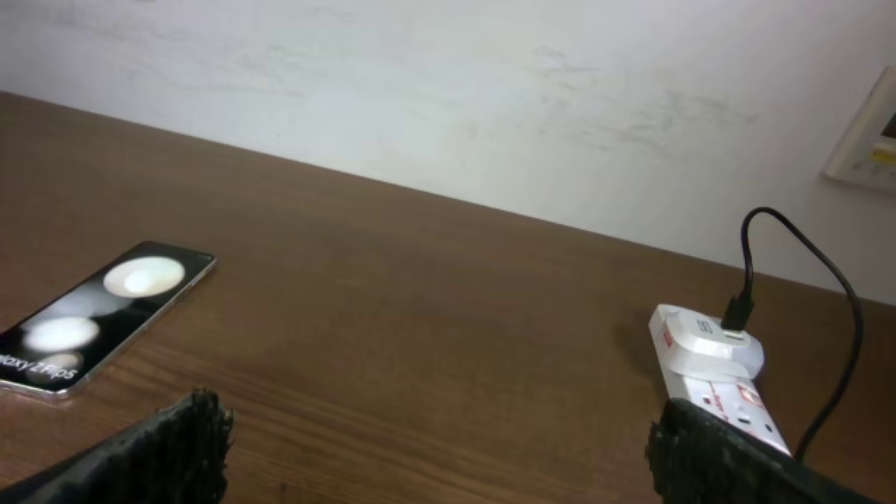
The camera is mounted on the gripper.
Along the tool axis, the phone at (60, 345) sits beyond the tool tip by 0.167 meters.
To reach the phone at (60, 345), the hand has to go left.
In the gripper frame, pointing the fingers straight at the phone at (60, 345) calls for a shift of 0.251 meters left and 0.107 meters down.
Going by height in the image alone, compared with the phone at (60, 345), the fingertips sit lower.
